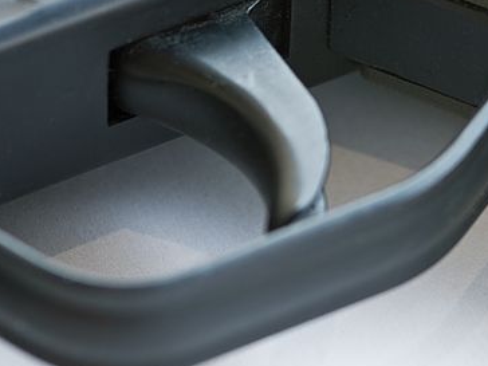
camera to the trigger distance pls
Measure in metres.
0.351 metres
